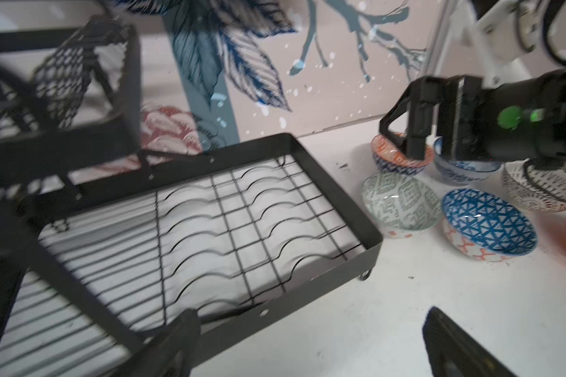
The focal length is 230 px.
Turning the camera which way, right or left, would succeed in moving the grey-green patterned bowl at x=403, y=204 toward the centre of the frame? right
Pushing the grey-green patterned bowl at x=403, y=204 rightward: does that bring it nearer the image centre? no
